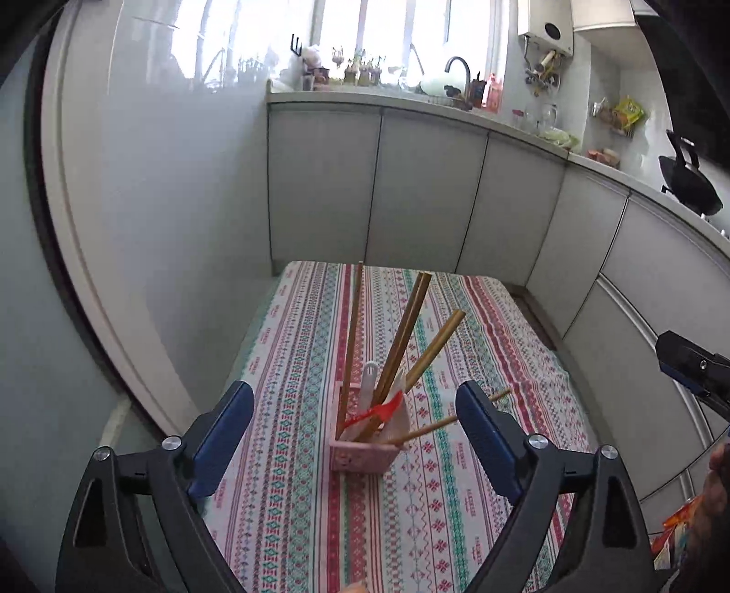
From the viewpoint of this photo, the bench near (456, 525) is 25 centimeters away.
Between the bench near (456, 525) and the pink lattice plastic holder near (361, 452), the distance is 17 centimeters.
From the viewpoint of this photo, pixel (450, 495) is 29 centimeters away.
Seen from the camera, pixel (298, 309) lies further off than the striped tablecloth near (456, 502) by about 28 centimeters.
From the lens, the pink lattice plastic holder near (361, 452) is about 25 centimeters away.
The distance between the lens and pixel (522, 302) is 123 centimeters.
